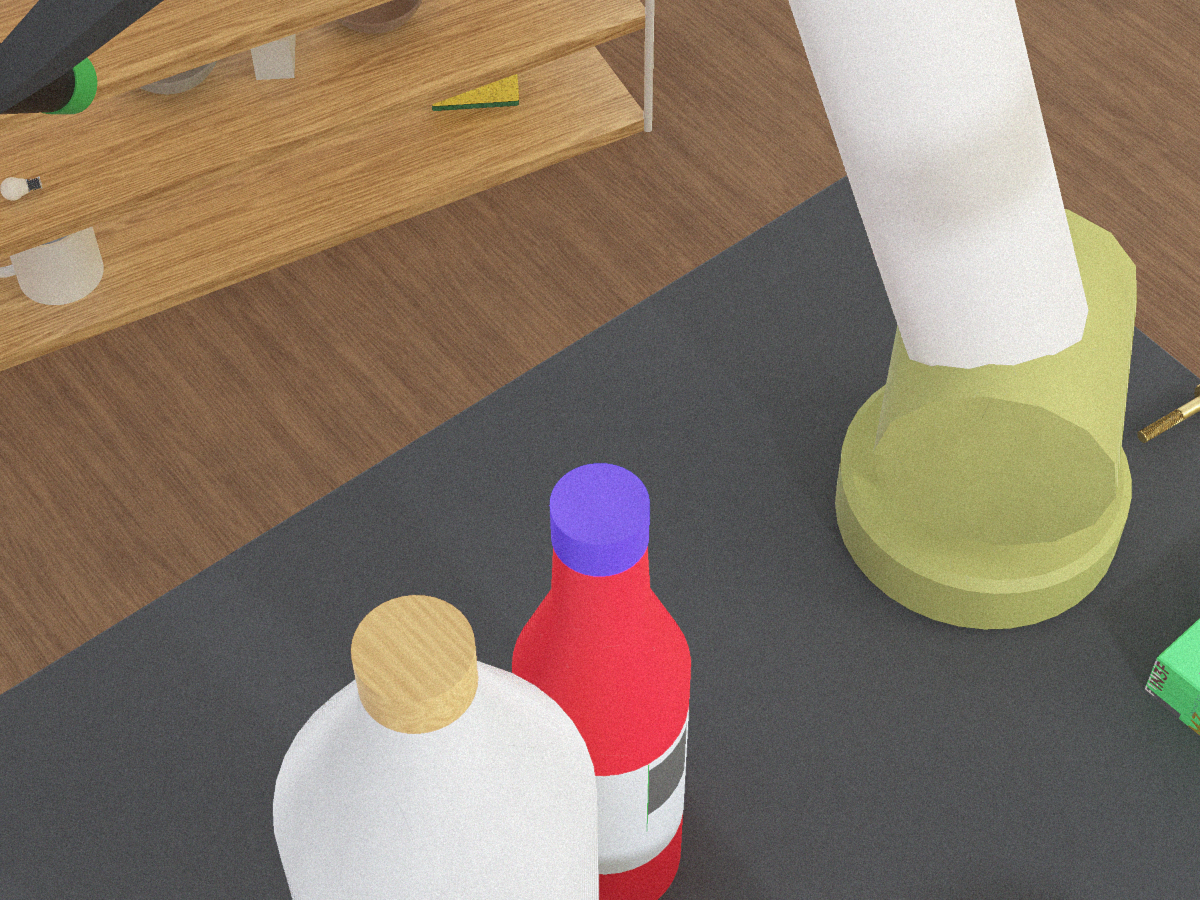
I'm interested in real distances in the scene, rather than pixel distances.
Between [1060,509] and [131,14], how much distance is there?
1.317ft

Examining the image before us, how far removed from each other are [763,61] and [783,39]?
0.040 metres

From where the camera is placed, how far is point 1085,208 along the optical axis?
6.793 feet

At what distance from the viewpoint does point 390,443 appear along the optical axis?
6.251 feet

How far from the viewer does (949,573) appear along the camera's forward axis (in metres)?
0.857

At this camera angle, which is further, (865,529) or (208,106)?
(208,106)

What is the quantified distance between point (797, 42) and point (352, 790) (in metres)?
1.771

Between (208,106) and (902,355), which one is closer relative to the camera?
(902,355)

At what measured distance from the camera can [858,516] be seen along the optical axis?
87.7 centimetres

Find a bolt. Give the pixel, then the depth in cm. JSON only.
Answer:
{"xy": [1171, 419], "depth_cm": 93.4}

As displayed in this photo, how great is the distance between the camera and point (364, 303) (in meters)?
2.004

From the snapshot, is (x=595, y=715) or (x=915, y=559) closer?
(x=595, y=715)

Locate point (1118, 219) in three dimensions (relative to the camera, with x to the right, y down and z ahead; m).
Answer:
(0.502, -0.223, 2.062)

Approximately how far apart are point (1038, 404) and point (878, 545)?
0.120 metres

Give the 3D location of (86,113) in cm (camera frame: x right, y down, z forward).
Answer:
(-46.8, -30.7, 194.1)

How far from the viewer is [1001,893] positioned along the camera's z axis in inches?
31.93

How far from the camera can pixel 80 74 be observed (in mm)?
970

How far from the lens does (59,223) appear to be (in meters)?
1.860
